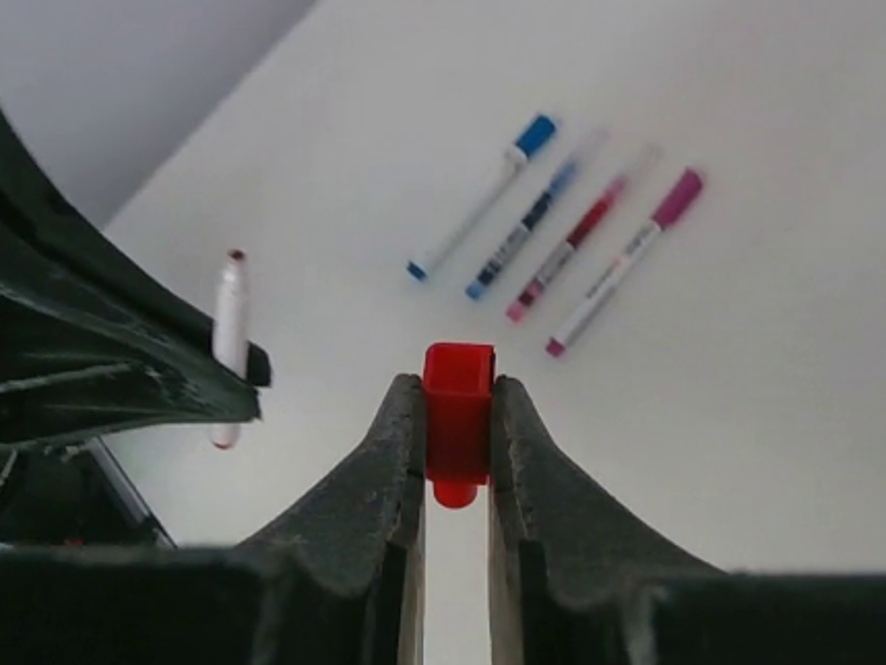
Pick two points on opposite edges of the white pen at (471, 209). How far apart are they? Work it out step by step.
True size: about 14.7 cm
Edge pixels: (413, 276), (551, 118)
Apparent size = sqrt((551 - 413)^2 + (276 - 118)^2) = 210 px
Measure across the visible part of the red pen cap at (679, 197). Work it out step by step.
True size: about 4.1 cm
Edge pixels: (658, 225), (699, 173)
Apparent size = sqrt((699 - 658)^2 + (225 - 173)^2) = 66 px
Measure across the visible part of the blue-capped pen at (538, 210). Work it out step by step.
True size: about 14.7 cm
Edge pixels: (471, 297), (601, 129)
Apparent size = sqrt((601 - 471)^2 + (297 - 129)^2) = 212 px
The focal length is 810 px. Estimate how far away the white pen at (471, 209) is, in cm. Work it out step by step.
Depth = focal length * true size / apparent size = 810 * 14.7 / 210 = 56.7 cm
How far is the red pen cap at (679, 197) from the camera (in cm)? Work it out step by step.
Depth = focal length * true size / apparent size = 810 * 4.1 / 66 = 50.3 cm
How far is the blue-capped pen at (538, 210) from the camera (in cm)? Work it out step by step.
Depth = focal length * true size / apparent size = 810 * 14.7 / 212 = 56.2 cm
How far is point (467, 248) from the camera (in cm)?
54.2
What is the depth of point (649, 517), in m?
0.399
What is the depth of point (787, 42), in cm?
52.0
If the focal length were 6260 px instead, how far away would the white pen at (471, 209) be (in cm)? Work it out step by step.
Depth = focal length * true size / apparent size = 6260 * 14.7 / 210 = 438.2 cm
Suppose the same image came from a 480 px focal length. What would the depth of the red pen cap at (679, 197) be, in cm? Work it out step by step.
Depth = focal length * true size / apparent size = 480 * 4.1 / 66 = 29.8 cm
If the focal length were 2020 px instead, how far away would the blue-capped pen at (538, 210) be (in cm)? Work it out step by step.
Depth = focal length * true size / apparent size = 2020 * 14.7 / 212 = 140.1 cm
